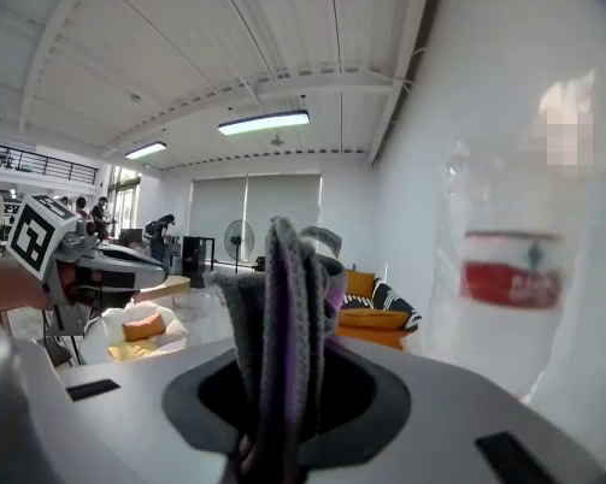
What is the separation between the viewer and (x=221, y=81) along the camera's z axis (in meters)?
1.543

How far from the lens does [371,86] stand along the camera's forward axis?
4.772 ft

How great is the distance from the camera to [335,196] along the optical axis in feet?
11.346

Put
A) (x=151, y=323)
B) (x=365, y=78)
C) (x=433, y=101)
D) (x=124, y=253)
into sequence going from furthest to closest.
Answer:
(x=365, y=78) → (x=151, y=323) → (x=433, y=101) → (x=124, y=253)

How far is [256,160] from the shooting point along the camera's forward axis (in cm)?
371.6

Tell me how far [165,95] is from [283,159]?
96.63 inches

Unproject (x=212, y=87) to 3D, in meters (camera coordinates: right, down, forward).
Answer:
(-1.058, -1.858, 1.617)

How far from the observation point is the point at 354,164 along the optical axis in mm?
3358

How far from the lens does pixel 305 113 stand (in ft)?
5.925

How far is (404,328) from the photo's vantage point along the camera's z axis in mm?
1221

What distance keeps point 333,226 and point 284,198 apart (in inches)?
47.46

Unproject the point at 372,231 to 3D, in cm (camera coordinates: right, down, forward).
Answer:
(129.5, -18.8, 325.0)

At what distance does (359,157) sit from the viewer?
3327 millimetres

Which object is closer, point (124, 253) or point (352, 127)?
point (124, 253)

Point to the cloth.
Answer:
(282, 342)

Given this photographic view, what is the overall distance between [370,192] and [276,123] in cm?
213.9

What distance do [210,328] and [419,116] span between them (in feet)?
10.448

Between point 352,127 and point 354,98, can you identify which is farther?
point 352,127
